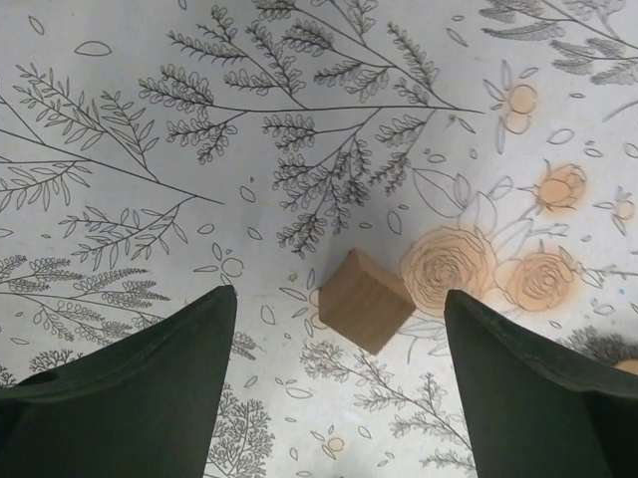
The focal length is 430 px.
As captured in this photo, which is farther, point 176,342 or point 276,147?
point 276,147

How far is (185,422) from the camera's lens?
0.346 ft

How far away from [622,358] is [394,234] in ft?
0.40

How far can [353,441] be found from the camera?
191mm

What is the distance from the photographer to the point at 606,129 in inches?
6.10

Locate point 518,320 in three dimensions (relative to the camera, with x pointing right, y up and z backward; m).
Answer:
(0.085, -0.035, -0.176)

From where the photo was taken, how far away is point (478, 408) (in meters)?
0.11

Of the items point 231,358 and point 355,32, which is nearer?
point 355,32

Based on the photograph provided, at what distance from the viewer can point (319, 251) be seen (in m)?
0.17

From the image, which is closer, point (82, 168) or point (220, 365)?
point (220, 365)

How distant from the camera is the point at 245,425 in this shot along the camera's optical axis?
188mm

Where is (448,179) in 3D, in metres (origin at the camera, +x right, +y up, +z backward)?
(0.049, 0.022, -0.160)

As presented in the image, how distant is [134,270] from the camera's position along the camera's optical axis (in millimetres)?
169

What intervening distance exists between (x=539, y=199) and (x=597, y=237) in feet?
0.10

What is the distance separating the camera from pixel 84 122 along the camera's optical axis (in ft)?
0.51

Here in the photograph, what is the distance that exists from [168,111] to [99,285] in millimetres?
73

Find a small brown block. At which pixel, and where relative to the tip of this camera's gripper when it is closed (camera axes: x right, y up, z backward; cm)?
[360,300], offset (0.6, -0.1, 0.3)

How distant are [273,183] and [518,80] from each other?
0.318ft
